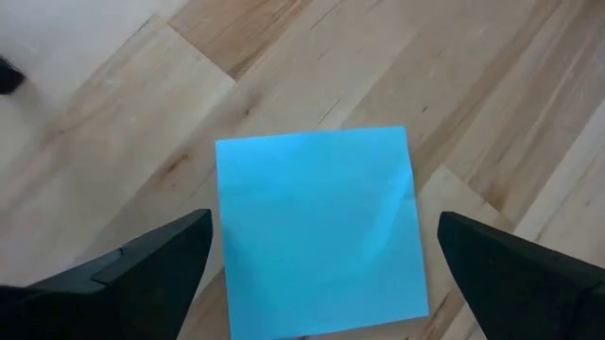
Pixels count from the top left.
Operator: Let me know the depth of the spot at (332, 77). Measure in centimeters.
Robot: 12.6 centimeters
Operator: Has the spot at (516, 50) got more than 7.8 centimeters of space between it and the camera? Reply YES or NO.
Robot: YES
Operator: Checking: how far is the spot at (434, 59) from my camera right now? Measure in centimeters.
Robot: 13.3 centimeters
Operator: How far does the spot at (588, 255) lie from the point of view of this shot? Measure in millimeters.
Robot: 132 millimeters
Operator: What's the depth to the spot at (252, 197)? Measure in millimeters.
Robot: 115 millimeters
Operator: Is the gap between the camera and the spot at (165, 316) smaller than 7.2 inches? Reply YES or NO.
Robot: YES
